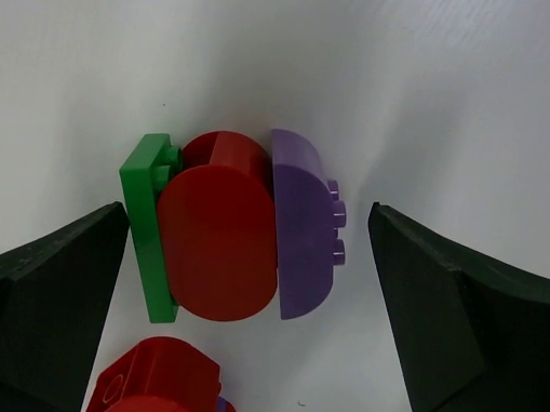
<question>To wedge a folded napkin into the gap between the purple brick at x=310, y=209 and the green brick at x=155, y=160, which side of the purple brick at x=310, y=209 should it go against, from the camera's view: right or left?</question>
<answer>left</answer>
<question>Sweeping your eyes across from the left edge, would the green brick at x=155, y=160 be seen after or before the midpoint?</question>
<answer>before</answer>
